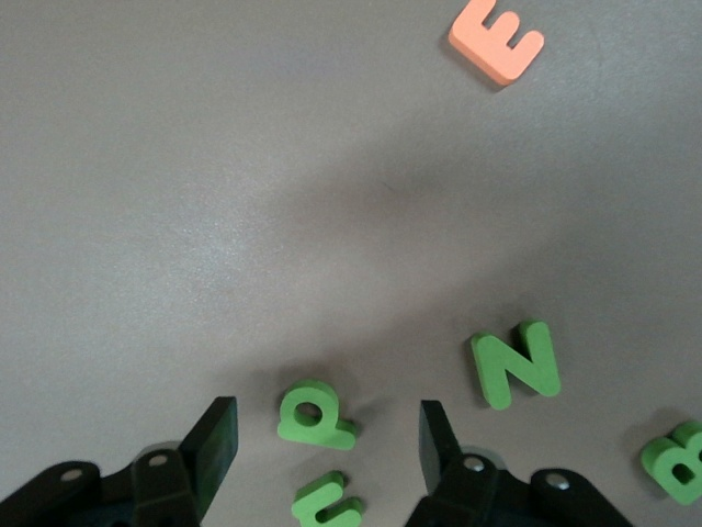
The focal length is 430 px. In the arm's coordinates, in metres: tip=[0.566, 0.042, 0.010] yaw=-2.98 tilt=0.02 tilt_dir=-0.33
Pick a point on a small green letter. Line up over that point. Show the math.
Small green letter: pixel (325, 430)
Spot straight below the gripper: (329, 420)
Gap right in the image ≈ -0.002 m
Gap up in the image ≈ -0.005 m
Image right, in the arm's axes = (cos(yaw), sin(yaw)) = (cos(-2.98), sin(-2.98)) = (-0.987, -0.161)
Image up, in the arm's axes = (-sin(yaw), cos(yaw)) = (0.161, -0.987)
Move = gap right · image right + gap up · image up = -0.002 · (-0.987, -0.161) + (-0.005) · (0.161, -0.987) = (0.001, 0.005) m
Target = tip + move = (0.566, 0.042) + (0.001, 0.005) = (0.567, 0.047) m
Length of the move = √(0.001² + 0.005²) = 0.005 m
Lined up before the move (within 0.02 m)? 0.005 < 0.02, so yes
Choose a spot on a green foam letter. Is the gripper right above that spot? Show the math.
Green foam letter: pixel (496, 359)
Spot straight below the gripper: (329, 420)
Gap right in the image ≈ 0.068 m
Gap up in the image ≈ 0.024 m
Image right, in the arm's axes = (cos(yaw), sin(yaw)) = (cos(-2.98), sin(-2.98)) = (-0.987, -0.161)
Image up, in the arm's axes = (-sin(yaw), cos(yaw)) = (0.161, -0.987)
Move = gap right · image right + gap up · image up = 0.068 · (-0.987, -0.161) + 0.024 · (0.161, -0.987) = (-0.063, -0.035) m
Target = tip + move = (0.566, 0.042) + (-0.063, -0.035) = (0.503, 0.007) m
Length of the move = √((-0.063)² + (-0.035)²) = 0.072 m
Lined up (within 0.02 m)? 0.072 ≥ 0.02, so no
